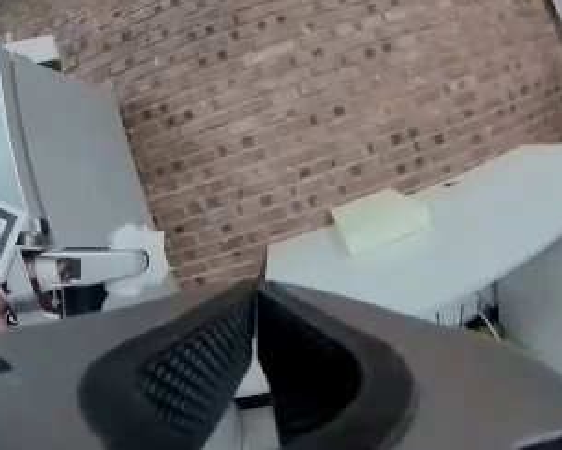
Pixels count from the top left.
viewer distance to point 367,71: 36.0in
closer: point 67,172 or point 308,205: Point 67,172
dist point 502,305 to point 509,157: 24.6in
measured depth of point 509,157: 37.7in
distance from camera to point 502,305: 41.9in
point 454,102 observed depth: 37.7in
